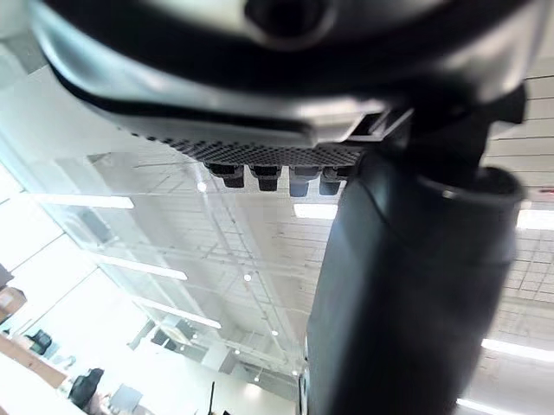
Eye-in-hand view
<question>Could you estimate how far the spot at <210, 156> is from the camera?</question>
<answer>0.079 m</answer>
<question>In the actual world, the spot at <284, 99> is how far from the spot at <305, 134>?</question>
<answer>0.010 m</answer>
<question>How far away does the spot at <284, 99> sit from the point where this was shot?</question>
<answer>0.045 m</answer>
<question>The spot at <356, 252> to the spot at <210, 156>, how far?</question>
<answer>0.052 m</answer>
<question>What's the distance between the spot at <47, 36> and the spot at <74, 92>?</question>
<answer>0.011 m</answer>
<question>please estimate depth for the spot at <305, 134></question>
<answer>0.053 m</answer>
